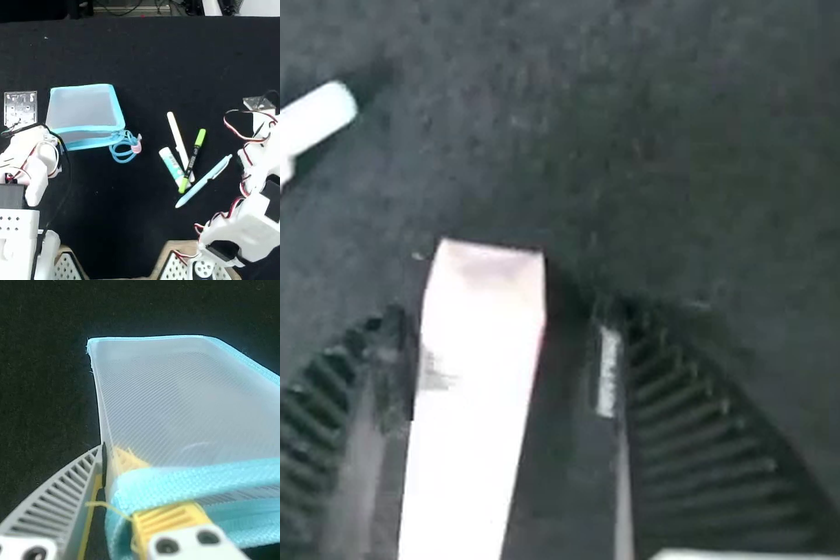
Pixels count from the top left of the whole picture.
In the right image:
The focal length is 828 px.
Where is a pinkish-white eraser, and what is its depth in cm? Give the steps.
Position in the image: (465, 450)
Opposite edges: (414, 415), (523, 432)
Size in the image = √((523 − 414)² + (432 − 415)²) = 110 px
Actual size ≈ 1.7 cm
Distance from the camera = focal length × actual size ÷ size in the image = 828 × 1.7 ÷ 110 = 12.8 cm
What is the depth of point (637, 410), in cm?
10.5
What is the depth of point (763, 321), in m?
0.128
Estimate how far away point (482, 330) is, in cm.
12.0
